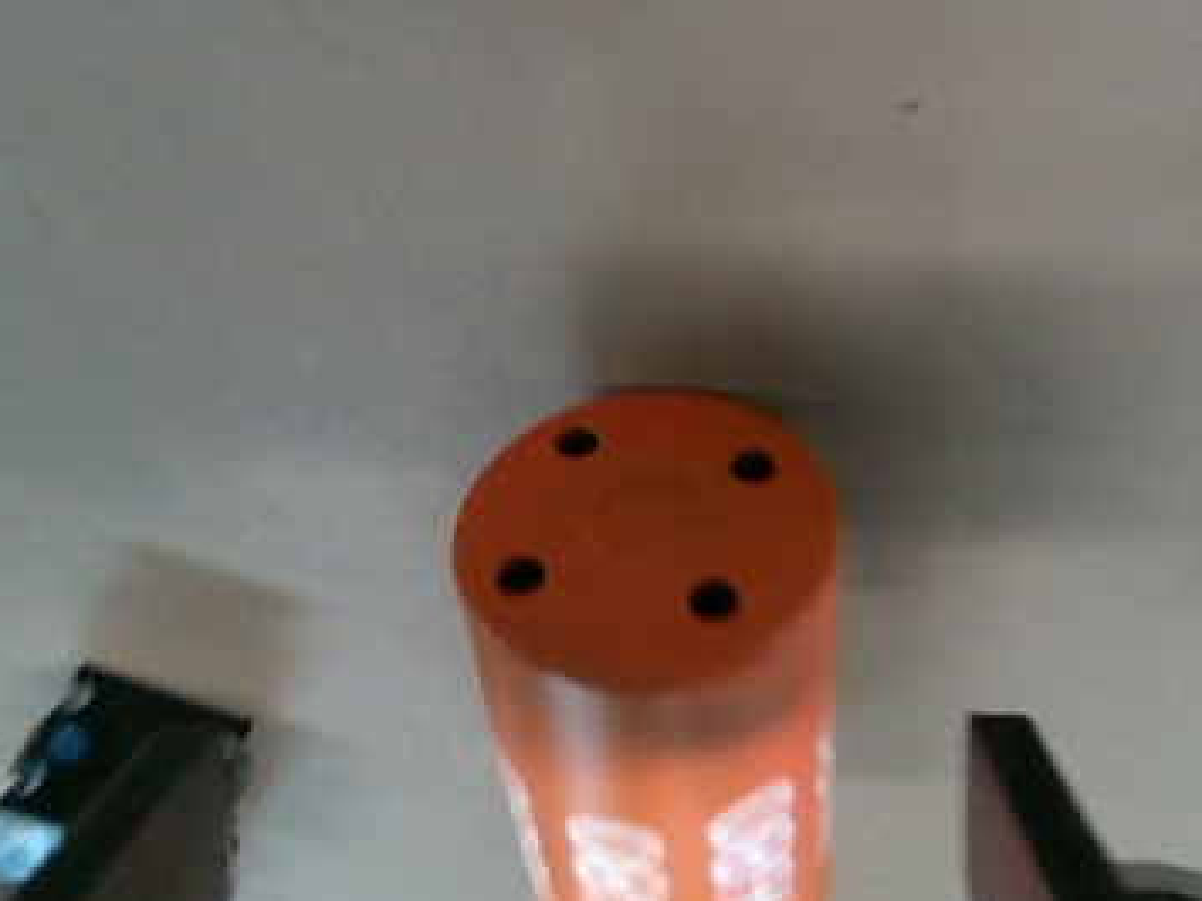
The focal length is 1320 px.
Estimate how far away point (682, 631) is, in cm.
14.6
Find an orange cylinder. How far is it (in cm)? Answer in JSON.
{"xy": [648, 547], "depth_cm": 15.3}
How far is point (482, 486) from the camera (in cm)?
16.1
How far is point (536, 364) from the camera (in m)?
0.171
